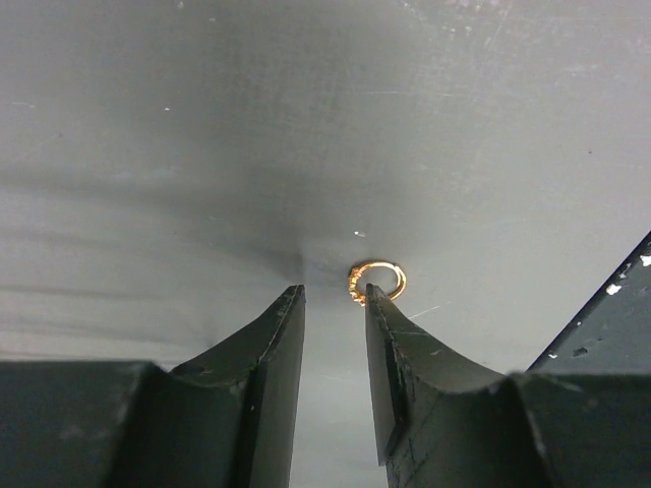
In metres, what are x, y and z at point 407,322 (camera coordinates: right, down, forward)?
(0.020, 0.021, 0.104)

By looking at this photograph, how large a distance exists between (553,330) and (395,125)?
4.89 inches

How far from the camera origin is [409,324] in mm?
103

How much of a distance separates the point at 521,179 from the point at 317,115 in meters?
0.07

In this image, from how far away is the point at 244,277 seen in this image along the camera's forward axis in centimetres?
15.6

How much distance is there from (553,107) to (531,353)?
12.1 cm

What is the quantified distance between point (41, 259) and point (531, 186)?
0.18 m

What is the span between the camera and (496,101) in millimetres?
113

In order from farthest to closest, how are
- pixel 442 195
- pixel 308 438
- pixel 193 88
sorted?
1. pixel 308 438
2. pixel 442 195
3. pixel 193 88

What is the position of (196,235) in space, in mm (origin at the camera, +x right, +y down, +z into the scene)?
(-48, -3, 143)

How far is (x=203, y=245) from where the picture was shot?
14.6 centimetres

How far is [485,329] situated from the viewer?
0.577ft

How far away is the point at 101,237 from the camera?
0.14 metres

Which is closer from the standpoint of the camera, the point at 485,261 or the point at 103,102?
the point at 103,102

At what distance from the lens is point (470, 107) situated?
0.11 m

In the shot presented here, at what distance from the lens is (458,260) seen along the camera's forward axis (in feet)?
0.49

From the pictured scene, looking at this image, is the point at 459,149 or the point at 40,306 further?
the point at 40,306

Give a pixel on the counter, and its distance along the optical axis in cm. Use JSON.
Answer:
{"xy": [154, 153], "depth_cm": 12.3}
